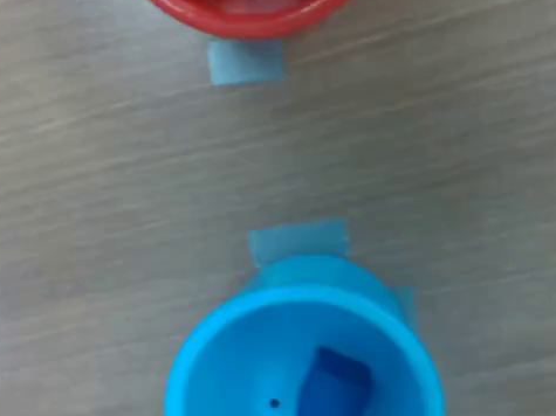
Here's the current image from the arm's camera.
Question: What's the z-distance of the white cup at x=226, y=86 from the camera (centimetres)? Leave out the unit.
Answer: no white cup in this image

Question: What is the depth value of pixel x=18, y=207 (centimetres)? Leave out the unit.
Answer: 32.9

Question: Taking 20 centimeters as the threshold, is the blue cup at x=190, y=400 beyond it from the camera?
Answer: yes

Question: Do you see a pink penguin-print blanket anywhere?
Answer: no

